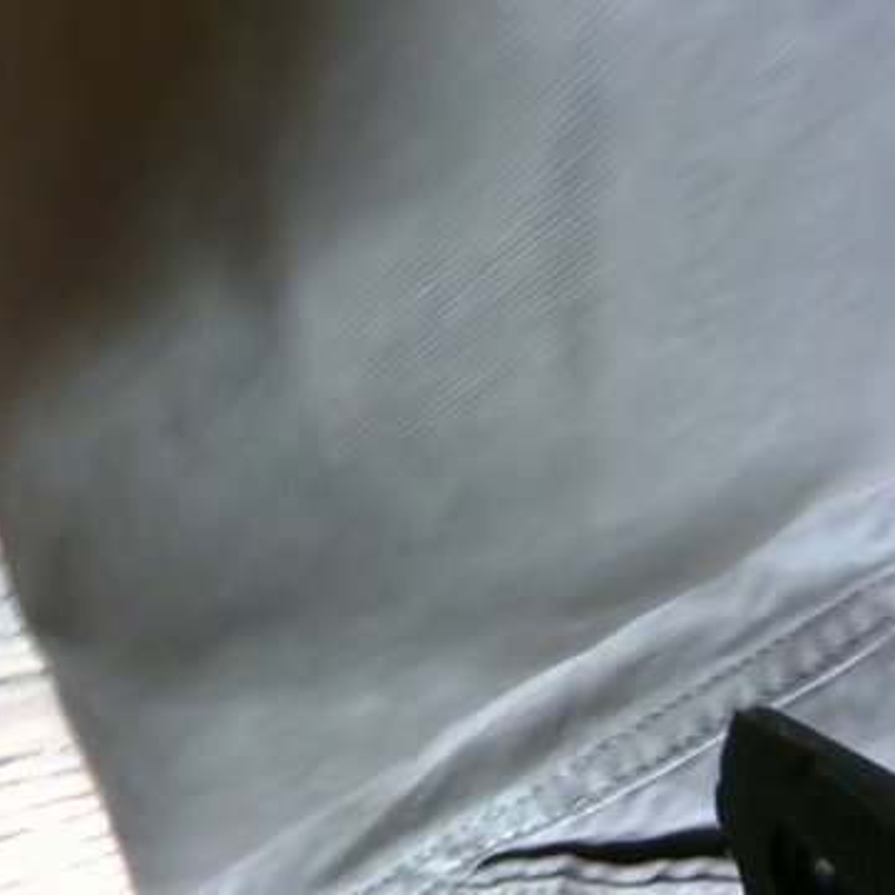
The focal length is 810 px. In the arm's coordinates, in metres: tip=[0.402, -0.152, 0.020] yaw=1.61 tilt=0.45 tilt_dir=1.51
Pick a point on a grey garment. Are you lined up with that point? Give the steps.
Grey garment: pixel (456, 307)
Where the gripper would land: (256, 606)
Error right in the image ≈ 0.028 m
Error up in the image ≈ 0.042 m
Image right, in the arm's axes = (cos(yaw), sin(yaw)) = (cos(1.61), sin(1.61)) = (-0.039, 0.999)
Image up, in the arm's axes = (-sin(yaw), cos(yaw)) = (-0.999, -0.039)
Move = error right · image right + error up · image up = 0.028 · (-0.039, 0.999) + 0.042 · (-0.999, -0.039) = (-0.043, 0.026) m
Goal = tip + move = (0.402, -0.152) + (-0.043, 0.026) = (0.359, -0.126) m
Distance to move = √((-0.043)² + 0.026²) = 0.050 m
Lined up (within 0.02 m)? 0.050 ≥ 0.02, so no
